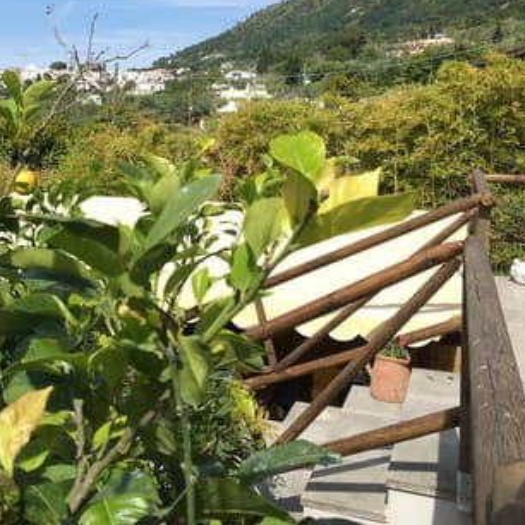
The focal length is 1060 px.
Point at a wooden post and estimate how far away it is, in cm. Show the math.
Pixel: (371, 349)
Endpoints: (282, 441), (457, 258)
Span in pixels = √((457 − 282)² + (441 − 258)²) = 253 px
True span ≈ 117.6 cm
Depth = focal length × true span / span in pixels = 1060 × 117.6 / 253 = 492.7 cm
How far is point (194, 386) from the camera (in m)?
2.69
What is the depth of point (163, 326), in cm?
276.5
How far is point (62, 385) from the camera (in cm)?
289.9
